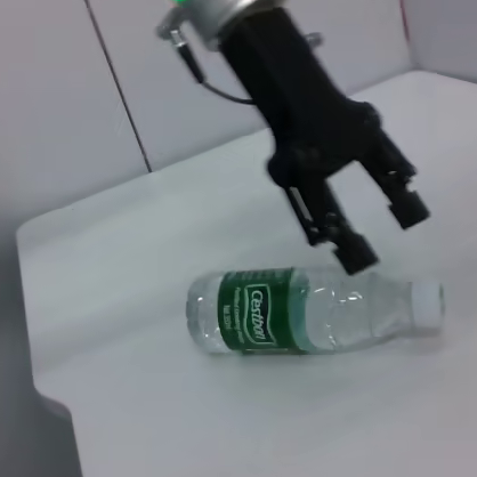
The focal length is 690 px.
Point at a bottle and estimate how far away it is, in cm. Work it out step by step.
Position in the image: (298, 309)
Endpoints: (186, 310), (443, 310)
Span in pixels = 443 - 186 = 257 px
Physical span ≈ 17.6 cm
Distance = focal length × physical span / span in pixels = 690 × 17.6 / 257 = 47.3 cm
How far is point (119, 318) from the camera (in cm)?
60.9
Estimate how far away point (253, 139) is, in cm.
91.8
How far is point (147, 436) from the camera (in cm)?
46.4
